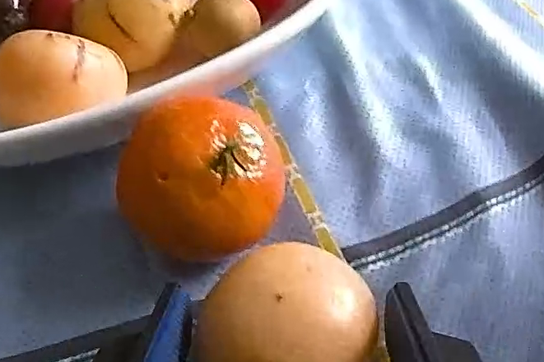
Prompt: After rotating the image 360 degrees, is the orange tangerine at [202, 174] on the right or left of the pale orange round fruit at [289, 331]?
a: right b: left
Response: b

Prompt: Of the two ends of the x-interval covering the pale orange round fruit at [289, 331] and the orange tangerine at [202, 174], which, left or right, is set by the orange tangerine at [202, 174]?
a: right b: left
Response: b

